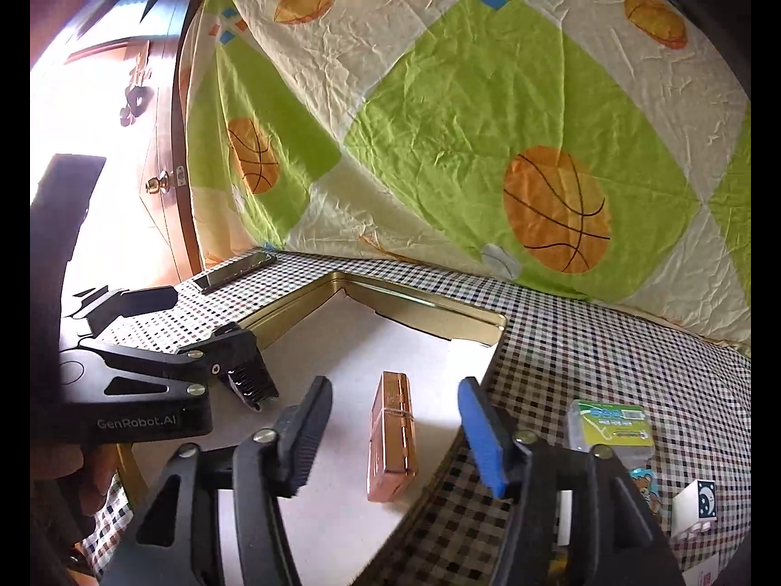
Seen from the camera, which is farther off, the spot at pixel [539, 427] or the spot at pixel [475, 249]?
the spot at pixel [475, 249]
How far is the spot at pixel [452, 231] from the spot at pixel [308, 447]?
351 mm
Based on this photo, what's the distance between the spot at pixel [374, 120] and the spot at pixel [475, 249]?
232 mm
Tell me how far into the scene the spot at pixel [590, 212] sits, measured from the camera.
264 mm
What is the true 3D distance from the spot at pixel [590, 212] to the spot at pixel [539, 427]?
262 mm
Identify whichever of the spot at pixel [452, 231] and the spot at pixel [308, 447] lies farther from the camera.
the spot at pixel [452, 231]
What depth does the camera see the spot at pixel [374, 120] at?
313 mm
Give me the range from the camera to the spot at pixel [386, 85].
279 mm
